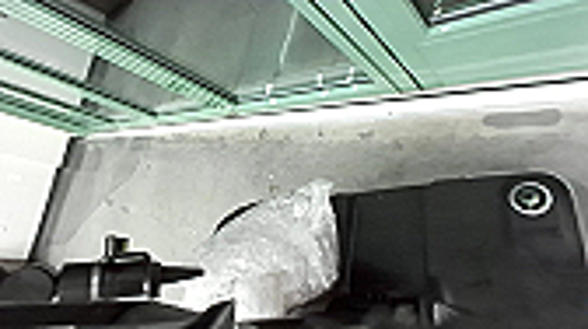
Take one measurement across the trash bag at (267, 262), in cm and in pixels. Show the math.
Actual span ≈ 18.3 cm
Endpoints: (239, 214), (292, 305)
Span in the image = sqrt((292 - 239)^2 + (305 - 214)^2) = 105 px
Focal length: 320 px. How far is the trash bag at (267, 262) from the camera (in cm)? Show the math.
Distance from the camera = focal length * actual span / span in the image = 320 * 18.3 / 105 = 55.8 cm
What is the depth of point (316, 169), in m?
1.13
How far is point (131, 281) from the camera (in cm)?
43.5
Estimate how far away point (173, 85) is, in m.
1.33
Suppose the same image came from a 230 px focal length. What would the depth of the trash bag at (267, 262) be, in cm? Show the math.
Distance from the camera = focal length * actual span / span in the image = 230 * 18.3 / 105 = 40.1 cm
